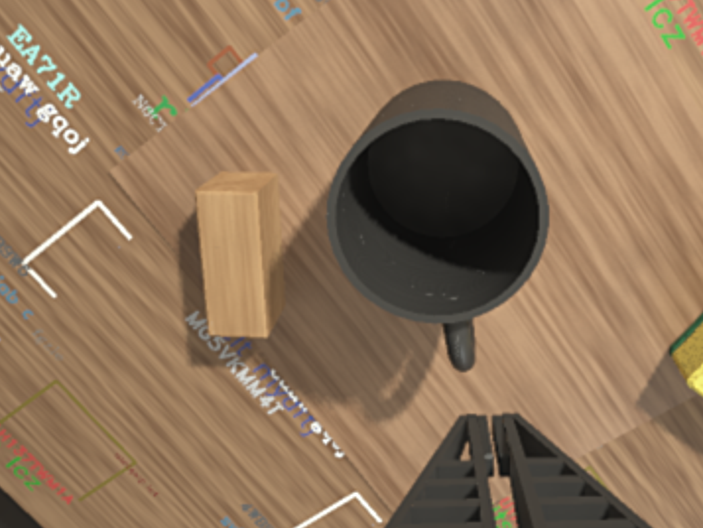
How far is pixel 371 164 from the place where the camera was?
0.325 meters

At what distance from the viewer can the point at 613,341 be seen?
0.341 metres

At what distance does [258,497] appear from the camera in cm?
40.2

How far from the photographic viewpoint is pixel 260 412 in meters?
0.383

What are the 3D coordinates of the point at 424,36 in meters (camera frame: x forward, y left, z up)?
(0.307, -0.031, 0.097)

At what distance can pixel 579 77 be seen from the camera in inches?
11.94

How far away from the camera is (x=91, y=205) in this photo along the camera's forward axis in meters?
0.357

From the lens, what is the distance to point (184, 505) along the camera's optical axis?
0.410m

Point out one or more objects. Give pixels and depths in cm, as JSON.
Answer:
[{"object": "mug", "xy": [440, 209], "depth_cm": 32.7}, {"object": "block", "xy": [241, 253], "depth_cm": 31.1}]

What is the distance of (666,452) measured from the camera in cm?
35.9

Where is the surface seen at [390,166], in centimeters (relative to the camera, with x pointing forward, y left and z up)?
(32.4, -1.8, 4.3)
